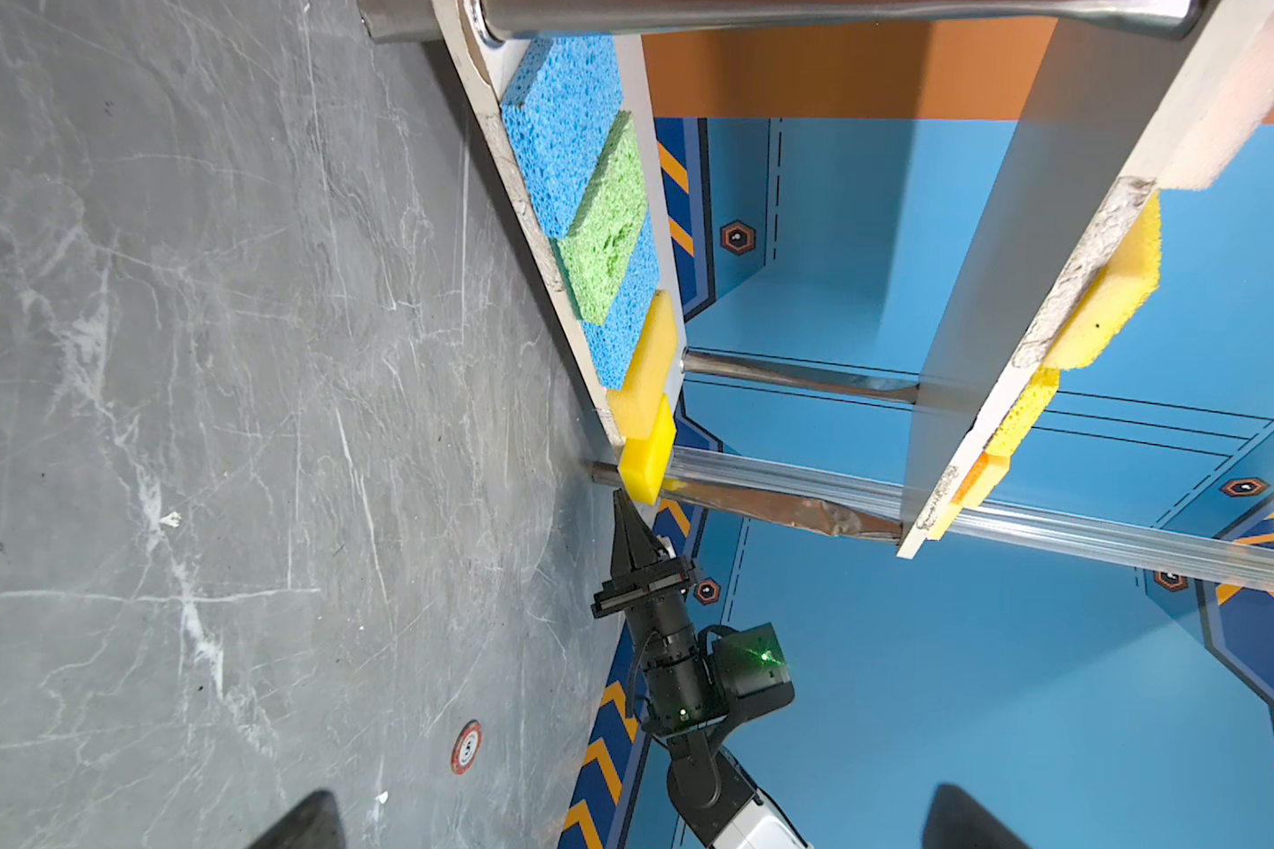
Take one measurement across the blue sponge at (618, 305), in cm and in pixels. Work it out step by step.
Real span ~ 12.7 cm
Edges: (597, 371), (649, 216)
Apparent span = sqrt((649 - 597)**2 + (371 - 216)**2) = 163 px
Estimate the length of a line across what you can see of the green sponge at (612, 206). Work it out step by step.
Real span ~ 11.4 cm
Edges: (574, 300), (637, 145)
Apparent span = sqrt((637 - 574)**2 + (300 - 145)**2) = 167 px
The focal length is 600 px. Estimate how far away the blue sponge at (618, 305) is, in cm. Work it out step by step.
Distance = focal length * real span / apparent span = 600 * 12.7 / 163 = 46.7 cm
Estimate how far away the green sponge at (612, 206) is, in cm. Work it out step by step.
Distance = focal length * real span / apparent span = 600 * 11.4 / 167 = 41.0 cm
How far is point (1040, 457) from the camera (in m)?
0.860
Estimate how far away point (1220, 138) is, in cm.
22.5
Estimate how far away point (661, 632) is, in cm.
52.7
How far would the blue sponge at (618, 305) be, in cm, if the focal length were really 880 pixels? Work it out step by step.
Distance = focal length * real span / apparent span = 880 * 12.7 / 163 = 68.6 cm
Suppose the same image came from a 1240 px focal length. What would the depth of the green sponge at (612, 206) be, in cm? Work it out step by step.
Distance = focal length * real span / apparent span = 1240 * 11.4 / 167 = 84.6 cm
